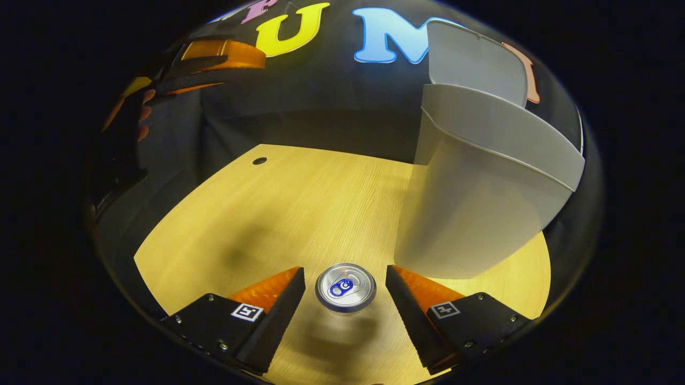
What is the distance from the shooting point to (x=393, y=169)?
0.484 m

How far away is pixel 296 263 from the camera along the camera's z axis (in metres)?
0.265

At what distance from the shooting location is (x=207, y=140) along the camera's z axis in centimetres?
52.0

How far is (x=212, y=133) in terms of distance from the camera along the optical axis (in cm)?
50.6

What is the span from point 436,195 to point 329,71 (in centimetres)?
47.2

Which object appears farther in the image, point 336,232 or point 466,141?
point 336,232

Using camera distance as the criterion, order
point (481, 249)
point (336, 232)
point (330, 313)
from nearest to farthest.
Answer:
point (481, 249), point (330, 313), point (336, 232)

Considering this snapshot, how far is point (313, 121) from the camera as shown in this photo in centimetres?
49.7

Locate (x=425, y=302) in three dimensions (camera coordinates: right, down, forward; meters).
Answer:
(0.052, 0.075, 0.080)

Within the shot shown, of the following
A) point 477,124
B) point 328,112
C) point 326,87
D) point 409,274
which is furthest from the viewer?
point 328,112

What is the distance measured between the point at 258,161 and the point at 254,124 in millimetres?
173

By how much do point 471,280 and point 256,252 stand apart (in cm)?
40.4

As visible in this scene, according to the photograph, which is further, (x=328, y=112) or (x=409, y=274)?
(x=328, y=112)

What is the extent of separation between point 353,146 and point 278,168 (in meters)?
0.252

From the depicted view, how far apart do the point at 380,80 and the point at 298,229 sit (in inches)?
18.07

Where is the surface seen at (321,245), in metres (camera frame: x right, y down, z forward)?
(-0.040, 0.098, 0.294)

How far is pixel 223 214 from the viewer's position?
13.73 inches

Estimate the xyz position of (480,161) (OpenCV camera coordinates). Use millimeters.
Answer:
(92, -28, 85)

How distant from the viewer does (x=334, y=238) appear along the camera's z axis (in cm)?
30.7

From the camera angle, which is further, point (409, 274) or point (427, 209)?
point (427, 209)

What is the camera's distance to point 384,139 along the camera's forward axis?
0.474 metres

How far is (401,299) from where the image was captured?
0.328 feet

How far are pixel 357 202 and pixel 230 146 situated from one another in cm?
59.8
